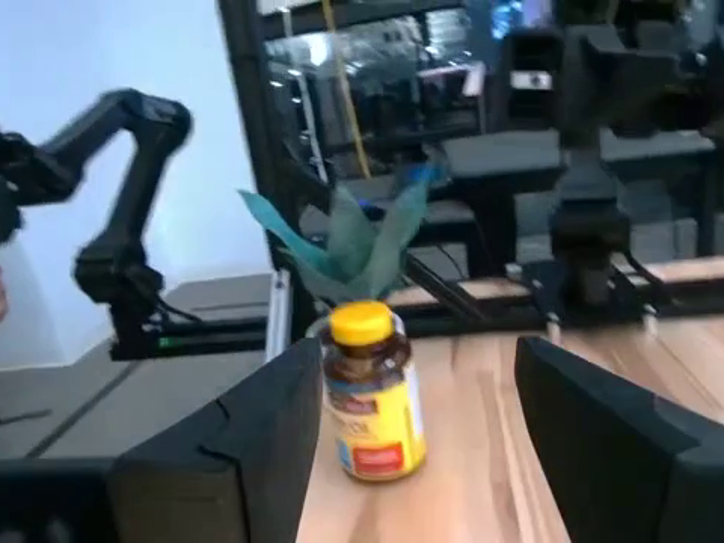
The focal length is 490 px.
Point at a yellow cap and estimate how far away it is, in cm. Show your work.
Pixel: (362, 326)
Edge pixels: (331, 324), (392, 324)
Apparent size = 392 - 331 = 61 px
Actual size ≈ 4.5 cm
Depth = focal length × actual size / apparent size = 490 × 4.5 / 61 = 36.1 cm
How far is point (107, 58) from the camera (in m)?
2.744
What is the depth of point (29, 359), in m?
2.676
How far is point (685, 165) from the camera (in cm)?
84.3
